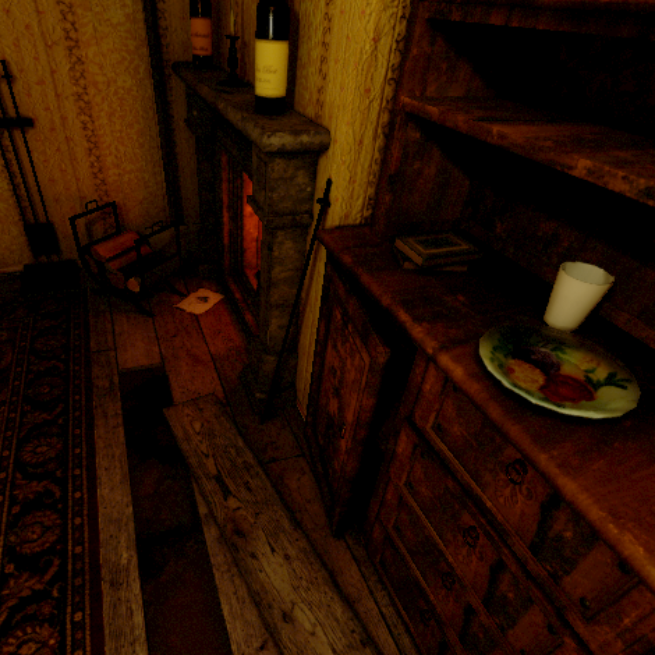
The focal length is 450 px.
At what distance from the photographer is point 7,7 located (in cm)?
220

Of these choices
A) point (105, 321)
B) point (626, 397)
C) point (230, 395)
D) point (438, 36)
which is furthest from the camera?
point (105, 321)

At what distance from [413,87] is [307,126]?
352 millimetres

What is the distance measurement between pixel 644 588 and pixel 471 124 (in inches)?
37.1

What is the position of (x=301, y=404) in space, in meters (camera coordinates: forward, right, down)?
(2.09, -0.13, 0.37)

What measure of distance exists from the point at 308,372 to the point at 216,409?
0.47 metres

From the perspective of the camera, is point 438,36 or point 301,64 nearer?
point 438,36

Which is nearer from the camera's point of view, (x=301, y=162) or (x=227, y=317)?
(x=301, y=162)

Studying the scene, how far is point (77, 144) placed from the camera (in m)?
2.62

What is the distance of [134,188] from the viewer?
2897 millimetres

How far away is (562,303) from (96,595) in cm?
160

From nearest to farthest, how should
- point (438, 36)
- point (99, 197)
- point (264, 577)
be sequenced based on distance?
point (438, 36)
point (264, 577)
point (99, 197)

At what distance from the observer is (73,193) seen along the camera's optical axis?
9.01 feet

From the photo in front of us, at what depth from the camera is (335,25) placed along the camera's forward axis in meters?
1.35

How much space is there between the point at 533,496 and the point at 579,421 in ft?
0.55

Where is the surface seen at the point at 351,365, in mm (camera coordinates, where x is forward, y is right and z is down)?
(1354, 65, 121)

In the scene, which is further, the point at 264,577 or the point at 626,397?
the point at 264,577

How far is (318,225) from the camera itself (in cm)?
156

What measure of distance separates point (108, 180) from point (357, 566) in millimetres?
2662

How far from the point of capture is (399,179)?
144cm

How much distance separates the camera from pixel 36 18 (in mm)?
2268

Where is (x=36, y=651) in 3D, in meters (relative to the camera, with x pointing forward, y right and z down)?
(1.16, -0.86, 0.96)

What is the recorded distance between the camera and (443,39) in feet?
4.15
